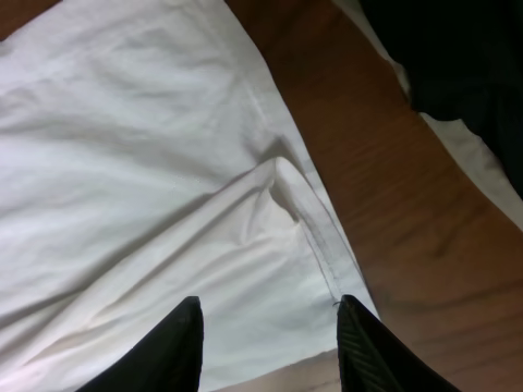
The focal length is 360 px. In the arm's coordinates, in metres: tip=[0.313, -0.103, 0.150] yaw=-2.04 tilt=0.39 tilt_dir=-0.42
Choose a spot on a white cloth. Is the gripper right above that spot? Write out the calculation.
White cloth: pixel (104, 123)
Going straight down, the gripper lands at: (274, 234)
Error right in the image ≈ -0.122 m
Error up in the image ≈ 0.079 m
Image right, in the arm's axes = (cos(yaw), sin(yaw)) = (cos(-2.04), sin(-2.04)) = (-0.452, -0.892)
Image up, in the arm's axes = (-sin(yaw), cos(yaw)) = (0.892, -0.452)
Move = error right × image right + error up × image up = -0.122 × (-0.452, -0.892) + 0.079 × (0.892, -0.452) = (0.126, 0.073) m
New position = tip + move = (0.313, -0.103) + (0.126, 0.073) = (0.439, -0.030) m
Length of the move = √(0.126² + 0.073²) = 0.146 m
Lined up (within 0.02 m)? 0.146 ≥ 0.02, so no
